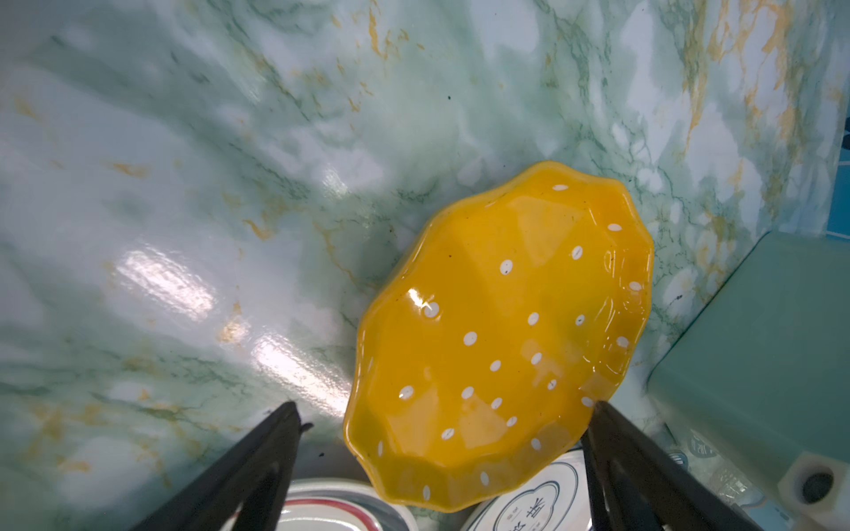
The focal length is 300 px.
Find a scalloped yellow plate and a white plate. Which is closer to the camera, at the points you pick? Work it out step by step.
Scalloped yellow plate: at (503, 323), depth: about 17.2 cm
White plate: at (550, 504), depth: about 26.9 cm
Depths: 17.2 < 26.9
Closer to the camera: scalloped yellow plate
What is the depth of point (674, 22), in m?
0.167
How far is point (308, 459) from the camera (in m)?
0.154
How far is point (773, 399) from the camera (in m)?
0.224
